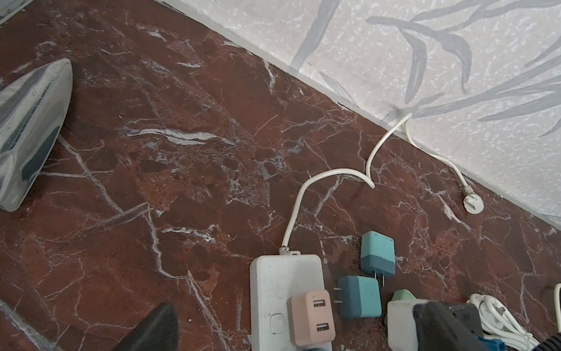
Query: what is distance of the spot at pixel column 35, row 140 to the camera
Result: approx. 11.7 inches
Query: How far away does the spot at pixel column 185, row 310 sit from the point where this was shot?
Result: approx. 12.0 inches
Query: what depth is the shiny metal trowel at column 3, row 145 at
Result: approx. 11.2 inches
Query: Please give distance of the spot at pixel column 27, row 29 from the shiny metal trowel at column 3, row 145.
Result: approx. 6.0 inches
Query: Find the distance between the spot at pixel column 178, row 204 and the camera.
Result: approx. 13.4 inches
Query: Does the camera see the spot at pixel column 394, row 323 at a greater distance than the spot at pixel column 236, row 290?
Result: no
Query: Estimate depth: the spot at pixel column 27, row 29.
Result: approx. 13.7 inches
